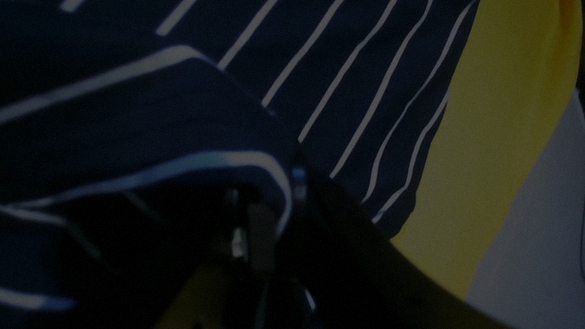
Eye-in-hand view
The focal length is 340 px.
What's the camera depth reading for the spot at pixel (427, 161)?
242 millimeters.
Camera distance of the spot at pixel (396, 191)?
221 millimeters.
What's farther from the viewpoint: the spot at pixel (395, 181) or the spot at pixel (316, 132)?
The spot at pixel (395, 181).
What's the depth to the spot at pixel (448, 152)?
256 millimeters.
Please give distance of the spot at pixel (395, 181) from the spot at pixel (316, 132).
71 millimeters.
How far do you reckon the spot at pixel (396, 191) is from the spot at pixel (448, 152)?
65 millimeters.
